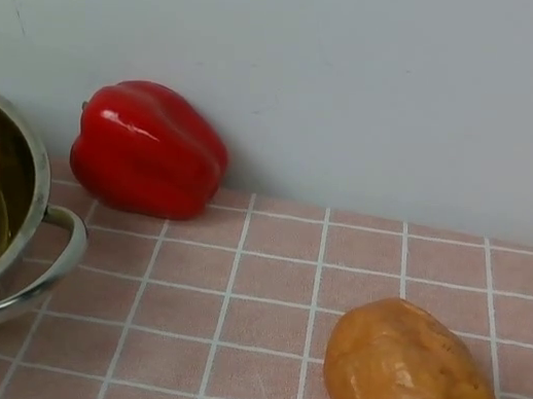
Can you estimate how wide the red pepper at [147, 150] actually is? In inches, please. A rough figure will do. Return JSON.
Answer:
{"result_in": 4}
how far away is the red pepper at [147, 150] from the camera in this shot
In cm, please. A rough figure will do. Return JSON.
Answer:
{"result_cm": 53}
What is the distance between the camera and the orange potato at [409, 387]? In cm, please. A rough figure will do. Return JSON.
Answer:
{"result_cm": 39}
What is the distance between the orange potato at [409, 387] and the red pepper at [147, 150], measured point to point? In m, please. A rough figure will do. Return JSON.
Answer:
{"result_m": 0.21}
